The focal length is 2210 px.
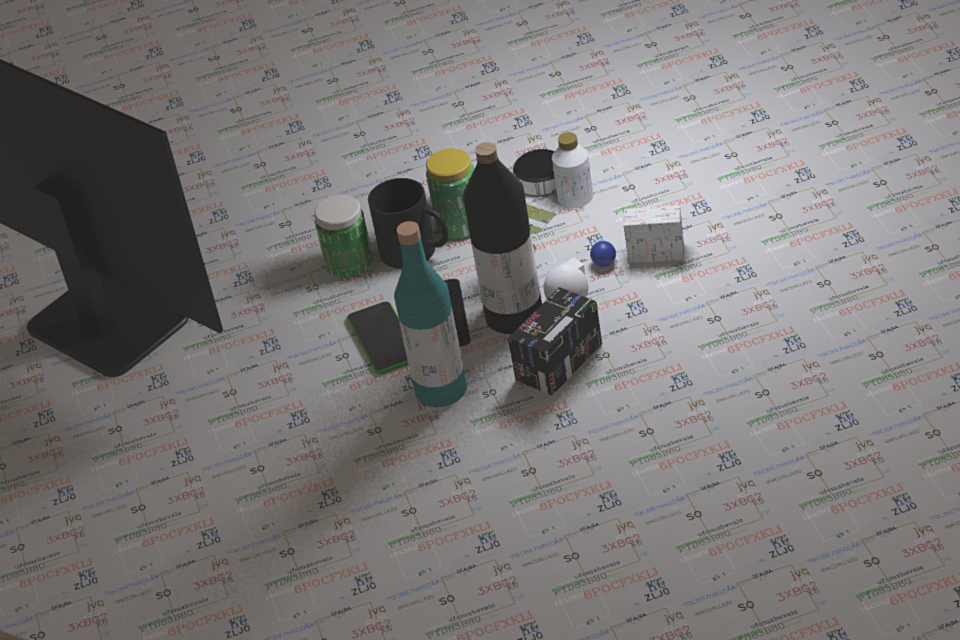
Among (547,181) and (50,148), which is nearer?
(50,148)

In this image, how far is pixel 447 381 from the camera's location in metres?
3.143

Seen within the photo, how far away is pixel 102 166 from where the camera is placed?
10.193ft

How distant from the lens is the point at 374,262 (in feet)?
11.278

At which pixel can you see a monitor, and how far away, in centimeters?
[100, 222], 321.5 centimeters

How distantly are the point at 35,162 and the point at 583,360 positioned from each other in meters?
0.851

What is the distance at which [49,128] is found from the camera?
10.318ft

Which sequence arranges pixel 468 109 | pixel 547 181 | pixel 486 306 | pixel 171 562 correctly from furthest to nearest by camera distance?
1. pixel 468 109
2. pixel 547 181
3. pixel 486 306
4. pixel 171 562

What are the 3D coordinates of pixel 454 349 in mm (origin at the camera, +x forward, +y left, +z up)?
(3124, 36, -42)

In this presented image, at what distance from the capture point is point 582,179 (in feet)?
11.281

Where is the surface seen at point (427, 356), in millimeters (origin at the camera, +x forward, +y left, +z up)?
(3107, 74, -51)

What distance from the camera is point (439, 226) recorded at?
3445 mm

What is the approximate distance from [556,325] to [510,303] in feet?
0.368

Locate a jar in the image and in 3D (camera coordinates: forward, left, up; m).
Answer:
[343, 236], at (3.359, 0.207, 0.127)

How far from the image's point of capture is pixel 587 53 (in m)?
3.780

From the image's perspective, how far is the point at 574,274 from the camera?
3.253 metres

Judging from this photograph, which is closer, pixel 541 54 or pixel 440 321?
pixel 440 321

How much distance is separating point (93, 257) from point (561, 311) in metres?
0.710

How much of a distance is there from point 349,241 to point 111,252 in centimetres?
36.3
